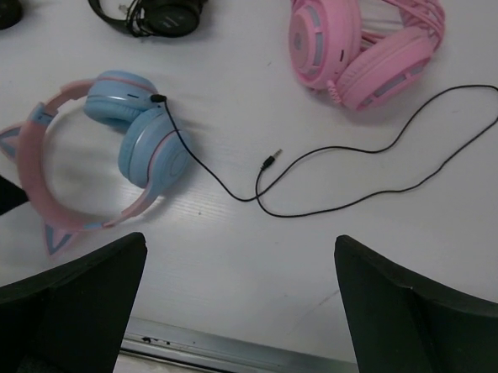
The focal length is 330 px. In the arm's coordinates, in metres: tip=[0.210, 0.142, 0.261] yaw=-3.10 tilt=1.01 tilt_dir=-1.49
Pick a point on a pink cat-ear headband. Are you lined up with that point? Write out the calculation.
Pink cat-ear headband: pixel (34, 168)
Spot straight below the gripper: (262, 244)
Error right in the image ~ -0.278 m
Error up in the image ~ 0.092 m
Image right, in the arm's axes = (cos(yaw), sin(yaw)) = (cos(-3.10), sin(-3.10)) = (-0.999, -0.042)
Image up, in the arm's axes = (-sin(yaw), cos(yaw)) = (0.042, -0.999)
Move = error right * image right + error up * image up = -0.278 * (-0.999, -0.042) + 0.092 * (0.042, -0.999) = (0.282, -0.080) m
Goal = tip + move = (0.210, 0.142) + (0.282, -0.080) = (0.492, 0.062) m
Length of the move = sqrt(0.282**2 + (-0.080)**2) = 0.293 m
Lined up (within 0.02 m)? 0.293 >= 0.02, so no
